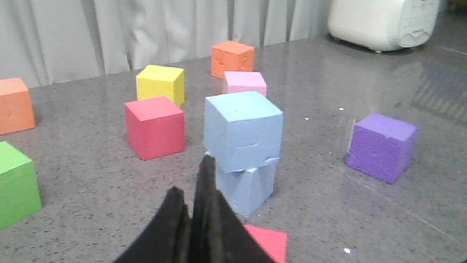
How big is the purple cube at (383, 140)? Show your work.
Actual size: about 8.0 cm
Edges: (372, 176), (391, 117)
Apparent size = sqrt((391 - 372)^2 + (176 - 117)^2) = 62 px
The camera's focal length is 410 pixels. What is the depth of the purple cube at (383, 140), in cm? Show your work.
Distance = focal length * actual size / apparent size = 410 * 8.0 / 62 = 52.9 cm
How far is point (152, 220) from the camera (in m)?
0.10
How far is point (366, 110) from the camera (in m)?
0.70
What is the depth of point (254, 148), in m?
0.41
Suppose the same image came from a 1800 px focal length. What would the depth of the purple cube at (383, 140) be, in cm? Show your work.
Distance = focal length * actual size / apparent size = 1800 * 8.0 / 62 = 232.3 cm
